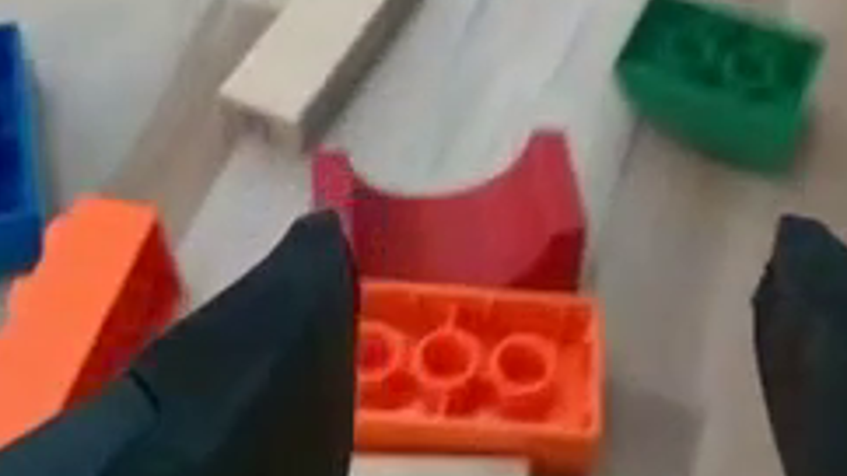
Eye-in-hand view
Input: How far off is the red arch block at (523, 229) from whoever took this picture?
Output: 10.1 inches
